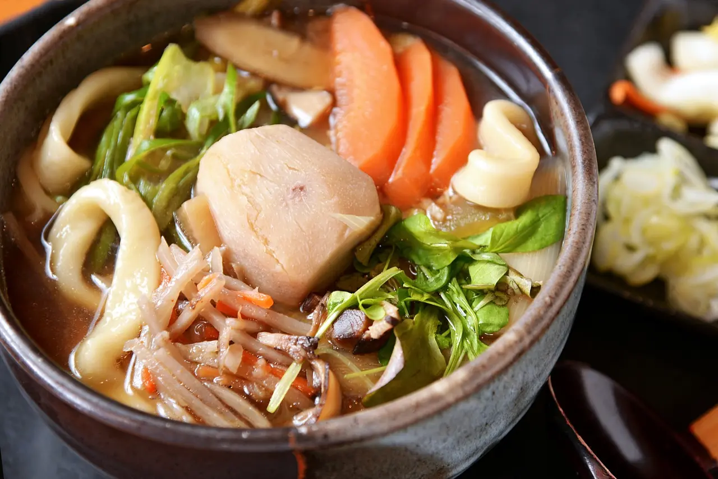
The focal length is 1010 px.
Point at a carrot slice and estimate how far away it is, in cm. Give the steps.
Location: (366, 95)
Edge pixels: (353, 7), (380, 185)
Size in pixels = sqrt((380 - 353)**2 + (185 - 7)**2) = 180 px
Real size ~ 4.8 cm
Depth = focal length * real size / size in pixels = 1010 * 4.8 / 180 = 26.9 cm
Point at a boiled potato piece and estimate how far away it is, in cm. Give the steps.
Location: (287, 208)
Edge pixels: (217, 142), (346, 266)
Size in pixels = sqrt((346 - 217)**2 + (266 - 142)**2) = 179 px
Real size ~ 4.3 cm
Depth = focal length * real size / size in pixels = 1010 * 4.3 / 179 = 24.3 cm
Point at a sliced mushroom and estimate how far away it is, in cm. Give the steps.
Location: (266, 51)
Edge pixels: (194, 23), (331, 76)
Size in pixels = sqrt((331 - 194)**2 + (76 - 23)**2) = 147 px
Real size ~ 4.1 cm
Depth = focal length * real size / size in pixels = 1010 * 4.1 / 147 = 28.2 cm
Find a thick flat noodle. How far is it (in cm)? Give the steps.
Location: (125, 270)
Edge pixels: (105, 179), (107, 379)
Size in pixels = sqrt((107 - 105)**2 + (379 - 179)**2) = 200 px
Real size ~ 4.8 cm
Depth = focal length * real size / size in pixels = 1010 * 4.8 / 200 = 24.2 cm
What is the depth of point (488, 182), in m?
0.255
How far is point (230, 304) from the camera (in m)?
0.235
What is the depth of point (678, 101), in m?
0.354
